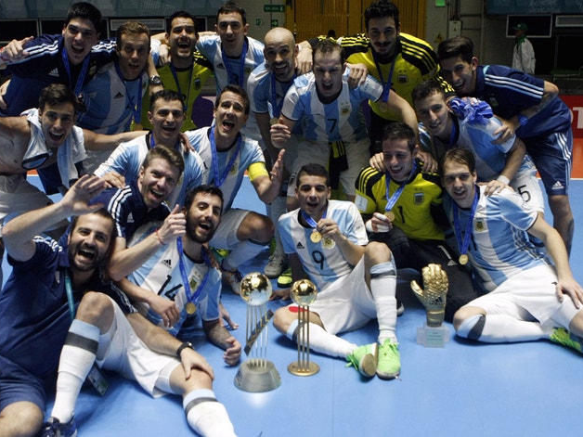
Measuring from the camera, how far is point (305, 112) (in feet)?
18.9

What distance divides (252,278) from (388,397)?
39.5 inches

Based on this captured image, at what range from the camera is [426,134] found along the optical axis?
571 cm

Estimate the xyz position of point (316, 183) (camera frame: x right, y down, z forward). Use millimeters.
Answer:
(162, -234, 4591)

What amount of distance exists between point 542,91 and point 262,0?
45.2 feet

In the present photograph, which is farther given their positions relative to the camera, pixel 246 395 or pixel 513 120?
pixel 513 120

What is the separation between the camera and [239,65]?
6413 mm

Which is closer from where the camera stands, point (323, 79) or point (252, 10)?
point (323, 79)

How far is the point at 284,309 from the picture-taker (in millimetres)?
4759

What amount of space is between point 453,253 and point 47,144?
3021 mm

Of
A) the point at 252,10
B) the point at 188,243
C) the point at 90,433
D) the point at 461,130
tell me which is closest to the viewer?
the point at 90,433

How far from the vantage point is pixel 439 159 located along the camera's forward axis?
550 centimetres

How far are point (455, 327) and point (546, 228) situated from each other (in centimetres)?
90

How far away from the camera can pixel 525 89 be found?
5.44 m

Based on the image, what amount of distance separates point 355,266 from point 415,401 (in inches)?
44.8

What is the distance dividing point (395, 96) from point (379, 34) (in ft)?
1.70

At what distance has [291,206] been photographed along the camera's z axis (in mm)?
5332

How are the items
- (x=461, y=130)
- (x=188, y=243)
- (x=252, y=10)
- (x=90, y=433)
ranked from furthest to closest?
1. (x=252, y=10)
2. (x=461, y=130)
3. (x=188, y=243)
4. (x=90, y=433)

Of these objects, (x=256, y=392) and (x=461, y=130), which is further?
(x=461, y=130)

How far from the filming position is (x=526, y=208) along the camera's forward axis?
481 cm

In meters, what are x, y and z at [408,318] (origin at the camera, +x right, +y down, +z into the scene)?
(0.85, 0.73, 5.10)

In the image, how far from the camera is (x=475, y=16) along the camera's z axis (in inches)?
722

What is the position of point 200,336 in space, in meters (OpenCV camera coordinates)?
(-0.63, 0.81, 4.72)
